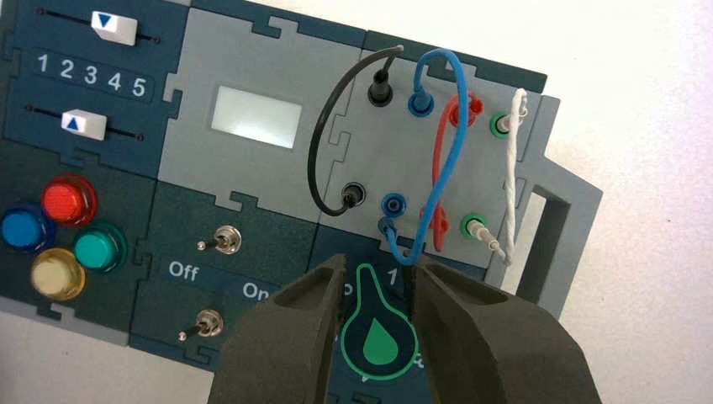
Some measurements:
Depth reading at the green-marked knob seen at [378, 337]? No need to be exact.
19 centimeters
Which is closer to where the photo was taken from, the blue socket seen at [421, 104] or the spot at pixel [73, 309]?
The blue socket seen at [421, 104]
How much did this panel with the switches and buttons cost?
Can't tell from the photo.
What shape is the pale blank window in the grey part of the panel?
A rectangle.
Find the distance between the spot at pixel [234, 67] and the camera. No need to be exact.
20 centimeters
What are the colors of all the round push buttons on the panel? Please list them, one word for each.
Red, blue, green, yellow
